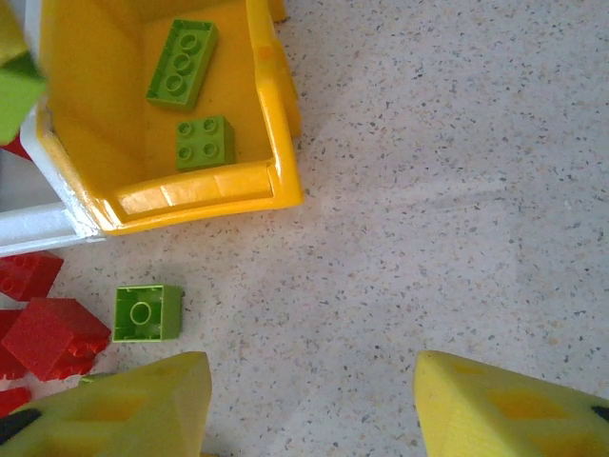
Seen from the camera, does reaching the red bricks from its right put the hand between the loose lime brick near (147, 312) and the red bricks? yes
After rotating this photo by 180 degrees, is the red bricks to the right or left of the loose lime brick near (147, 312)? right
